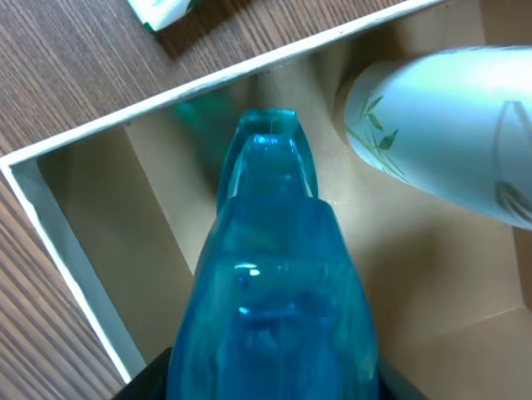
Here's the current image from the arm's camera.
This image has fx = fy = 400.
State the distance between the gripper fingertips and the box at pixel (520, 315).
21.1 centimetres
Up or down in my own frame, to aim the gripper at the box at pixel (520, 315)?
down
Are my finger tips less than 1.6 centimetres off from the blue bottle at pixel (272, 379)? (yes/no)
no
